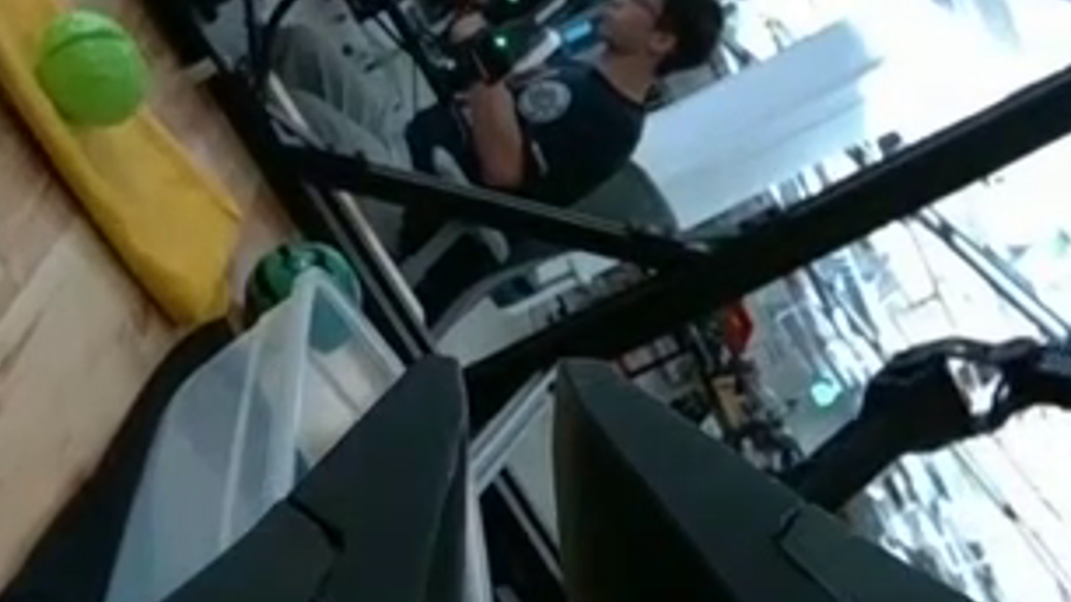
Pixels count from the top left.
The estimated width of the green ball at (92,75) is 0.045 m.
The range from the camera to the green ball at (92,75) is 0.496 m.
